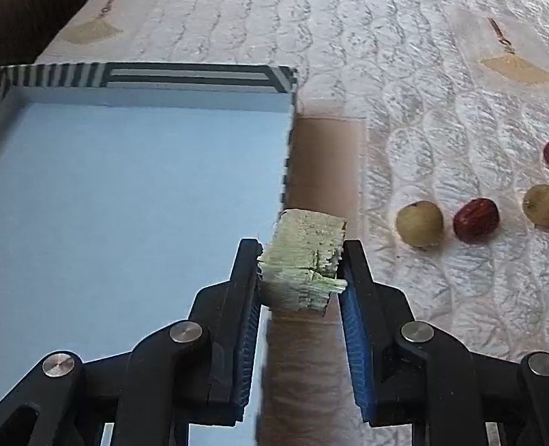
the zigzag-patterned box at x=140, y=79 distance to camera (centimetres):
25.5
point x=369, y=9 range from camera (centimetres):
33.7
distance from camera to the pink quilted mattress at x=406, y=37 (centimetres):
31.3
